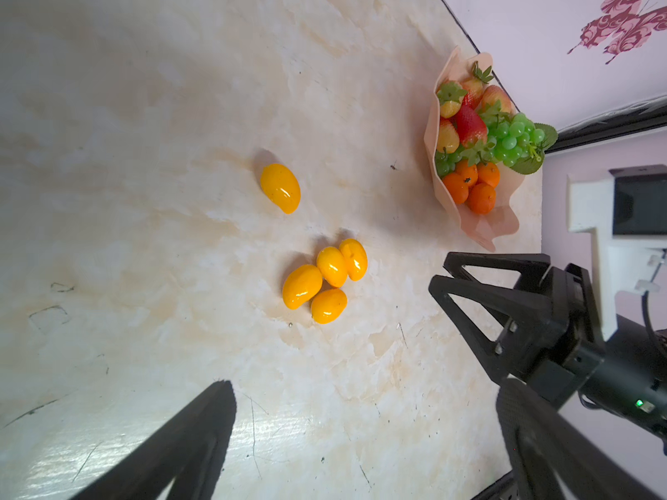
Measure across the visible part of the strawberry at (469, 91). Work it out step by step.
Real span ≈ 5.0 cm
Edge pixels: (463, 104), (481, 70)
Span in the image = √((481 - 463)² + (104 - 70)²) = 38 px
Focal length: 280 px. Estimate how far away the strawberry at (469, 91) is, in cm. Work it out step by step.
Distance from the camera = focal length · real span / span in the image = 280 · 5.0 / 38 = 36.8 cm
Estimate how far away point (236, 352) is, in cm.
21.1
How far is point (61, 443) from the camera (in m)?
0.150
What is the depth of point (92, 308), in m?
0.160
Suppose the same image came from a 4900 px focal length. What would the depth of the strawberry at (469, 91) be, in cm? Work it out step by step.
Distance from the camera = focal length · real span / span in the image = 4900 · 5.0 / 38 = 644.7 cm
